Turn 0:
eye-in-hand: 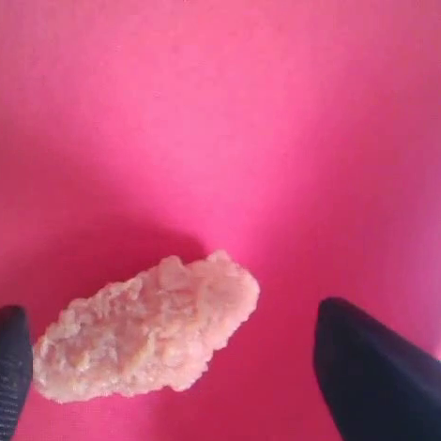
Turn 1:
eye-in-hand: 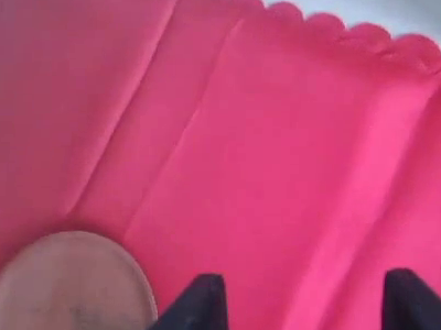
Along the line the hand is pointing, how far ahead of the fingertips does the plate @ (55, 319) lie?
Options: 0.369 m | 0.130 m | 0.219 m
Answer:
0.219 m
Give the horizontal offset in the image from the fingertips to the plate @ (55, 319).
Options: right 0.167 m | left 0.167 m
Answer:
left 0.167 m
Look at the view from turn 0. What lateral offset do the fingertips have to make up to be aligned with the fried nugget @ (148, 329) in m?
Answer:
left 0.007 m
